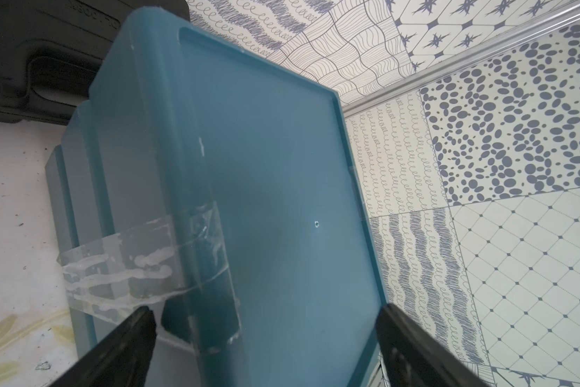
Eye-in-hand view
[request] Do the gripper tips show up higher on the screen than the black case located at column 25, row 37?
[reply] No.
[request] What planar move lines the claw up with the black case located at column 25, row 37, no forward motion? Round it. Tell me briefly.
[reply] About 19 cm left and 10 cm up.
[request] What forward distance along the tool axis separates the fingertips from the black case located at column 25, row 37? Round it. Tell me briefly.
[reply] About 15 cm along the axis.
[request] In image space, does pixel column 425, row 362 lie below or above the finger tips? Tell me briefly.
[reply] In the 2D image, pixel column 425, row 362 is below the finger tips.
